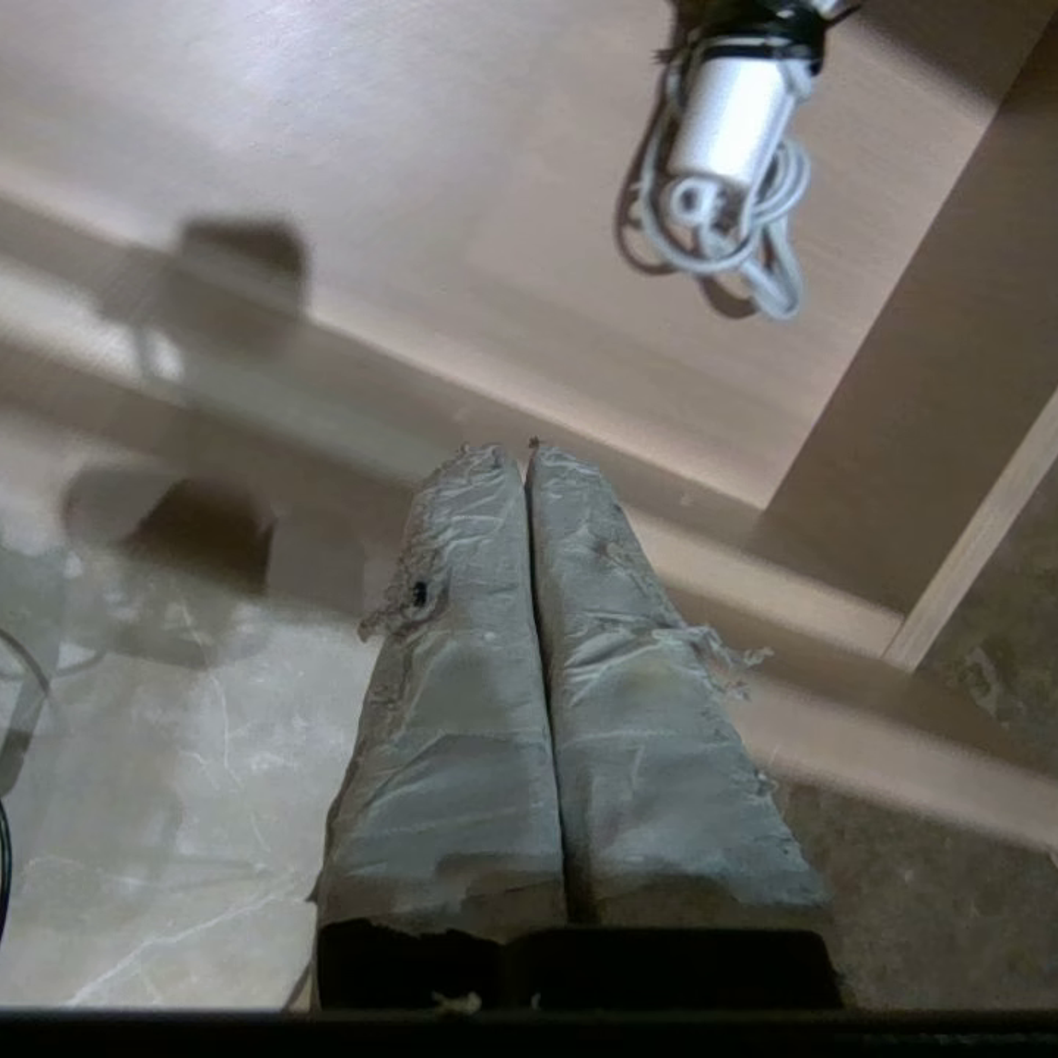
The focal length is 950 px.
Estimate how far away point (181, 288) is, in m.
0.386
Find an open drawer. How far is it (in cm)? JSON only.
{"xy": [985, 373], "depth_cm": 38.6}
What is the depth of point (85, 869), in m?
0.777
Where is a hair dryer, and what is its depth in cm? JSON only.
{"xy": [725, 119], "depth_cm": 37.0}
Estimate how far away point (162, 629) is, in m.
0.714
